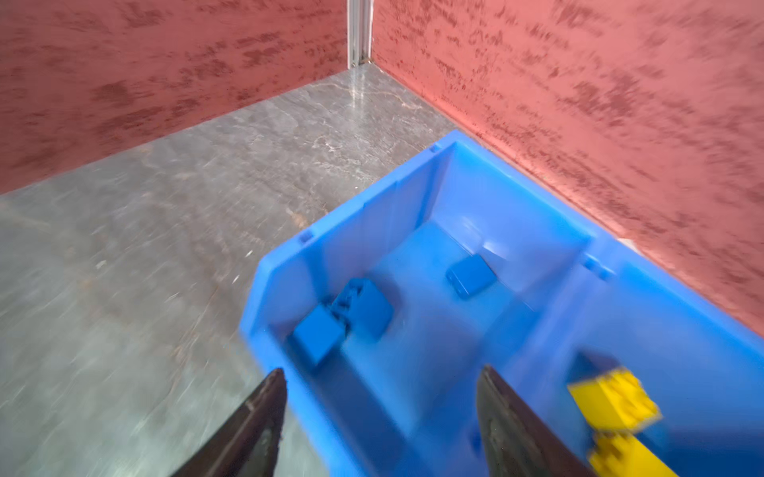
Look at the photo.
Suppose a caption reads 'the yellow lego located at <616, 406> appears on the right side of the small blue lego located at <319, 332>'. Is the caption in error?
(a) no
(b) yes
Answer: a
If the small blue lego located at <319, 332> were shoved straight toward the yellow lego located at <616, 406>, which way would it slide in the camera's view, left or right?
(a) left
(b) right
Answer: b
If paint floods the photo upward from the bottom, does the small blue lego located at <319, 332> stay clear of it longer than the yellow lego located at <616, 406>?
(a) yes
(b) no
Answer: a
Suppose you tipped the photo onto its side so its top edge faced right. Which of the yellow lego located at <616, 406> or the small blue lego located at <319, 332> would sit nearer the left edge?
(a) the small blue lego
(b) the yellow lego
Answer: b
